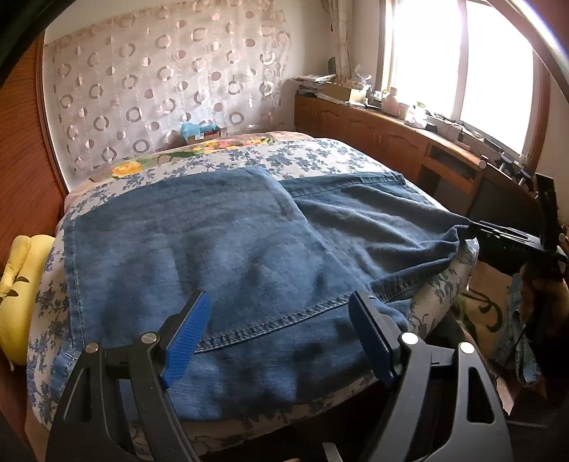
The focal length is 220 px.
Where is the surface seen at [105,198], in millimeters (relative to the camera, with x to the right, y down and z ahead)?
(-325, -75, 312)

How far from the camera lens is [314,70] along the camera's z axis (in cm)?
177.4

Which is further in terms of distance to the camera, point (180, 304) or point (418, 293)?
point (418, 293)

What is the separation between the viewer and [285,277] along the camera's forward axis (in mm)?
177

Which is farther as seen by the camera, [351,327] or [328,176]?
[328,176]

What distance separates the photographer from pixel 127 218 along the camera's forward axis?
0.629 feet

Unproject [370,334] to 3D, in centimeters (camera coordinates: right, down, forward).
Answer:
(3.8, 4.0, 8.1)

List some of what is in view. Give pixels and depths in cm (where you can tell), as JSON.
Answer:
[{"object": "yellow pillow", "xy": [18, 281]}, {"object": "blue floral cushion", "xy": [302, 156], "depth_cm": 43.7}]

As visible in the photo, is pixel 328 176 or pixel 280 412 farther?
pixel 328 176

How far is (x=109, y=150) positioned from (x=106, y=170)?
0.74 metres

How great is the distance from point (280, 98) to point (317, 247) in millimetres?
2142

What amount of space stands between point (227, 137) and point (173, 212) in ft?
4.34

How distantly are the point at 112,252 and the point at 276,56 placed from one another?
2.19 meters

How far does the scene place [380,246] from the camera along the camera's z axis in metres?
0.24

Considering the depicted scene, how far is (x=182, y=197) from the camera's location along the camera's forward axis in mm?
224

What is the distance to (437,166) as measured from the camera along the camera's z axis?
1.00 m

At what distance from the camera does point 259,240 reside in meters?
0.21

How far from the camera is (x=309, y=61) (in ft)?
5.55
